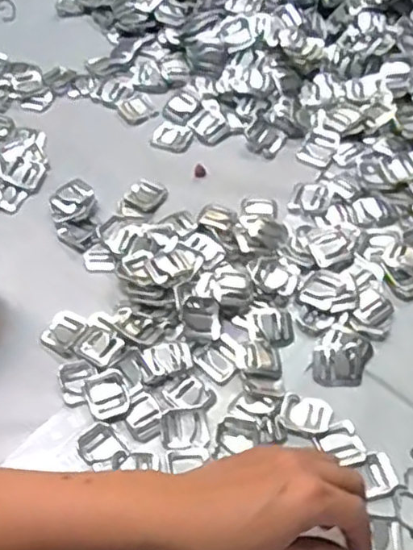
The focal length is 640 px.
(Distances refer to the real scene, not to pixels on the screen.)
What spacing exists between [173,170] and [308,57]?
0.18 meters

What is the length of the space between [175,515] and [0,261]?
0.31 metres

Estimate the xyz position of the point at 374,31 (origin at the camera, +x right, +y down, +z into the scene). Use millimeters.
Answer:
(155, -227, 710)

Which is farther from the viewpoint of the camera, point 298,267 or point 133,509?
point 298,267

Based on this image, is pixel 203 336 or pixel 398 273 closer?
pixel 203 336

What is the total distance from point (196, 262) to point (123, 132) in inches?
7.13

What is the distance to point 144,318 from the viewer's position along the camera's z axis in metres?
0.51

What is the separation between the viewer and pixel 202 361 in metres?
0.50

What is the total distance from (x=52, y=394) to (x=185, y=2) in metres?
0.46

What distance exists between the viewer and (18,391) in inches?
18.65

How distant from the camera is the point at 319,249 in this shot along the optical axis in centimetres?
56.7

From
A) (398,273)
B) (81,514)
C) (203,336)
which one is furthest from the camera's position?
(398,273)

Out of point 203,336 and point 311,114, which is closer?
point 203,336

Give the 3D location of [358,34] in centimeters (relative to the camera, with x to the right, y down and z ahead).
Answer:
(14.0, -22.5, 70.9)

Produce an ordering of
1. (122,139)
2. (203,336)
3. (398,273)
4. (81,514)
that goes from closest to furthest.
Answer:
(81,514) < (203,336) < (398,273) < (122,139)

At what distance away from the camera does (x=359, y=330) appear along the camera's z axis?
0.52 metres

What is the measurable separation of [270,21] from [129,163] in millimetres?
213

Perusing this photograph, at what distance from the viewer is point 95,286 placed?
54.5 centimetres

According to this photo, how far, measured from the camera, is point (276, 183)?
24.62 inches

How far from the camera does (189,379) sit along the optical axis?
488mm

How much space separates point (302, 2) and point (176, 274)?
34.4 cm

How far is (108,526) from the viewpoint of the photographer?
0.33 metres

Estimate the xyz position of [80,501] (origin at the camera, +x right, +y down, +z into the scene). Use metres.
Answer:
(-0.069, 0.124, 0.332)
